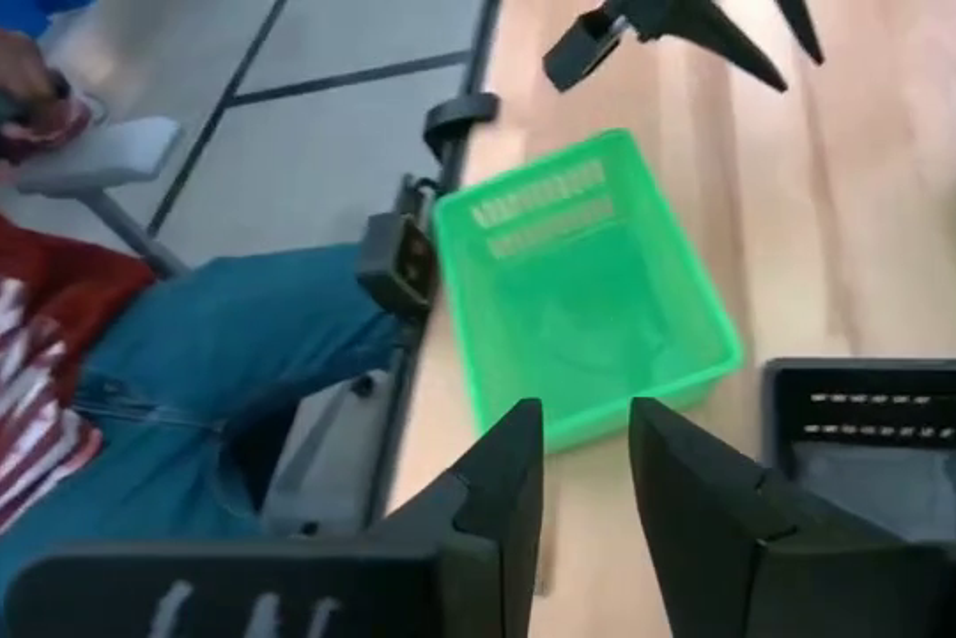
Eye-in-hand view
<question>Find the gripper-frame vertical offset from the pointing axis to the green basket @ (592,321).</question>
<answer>5.3 cm down</answer>
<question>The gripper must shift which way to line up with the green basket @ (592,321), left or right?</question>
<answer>right</answer>
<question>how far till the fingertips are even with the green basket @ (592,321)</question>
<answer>19.3 cm</answer>
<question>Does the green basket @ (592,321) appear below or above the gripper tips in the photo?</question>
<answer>above</answer>
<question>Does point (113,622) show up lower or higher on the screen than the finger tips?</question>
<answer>lower</answer>
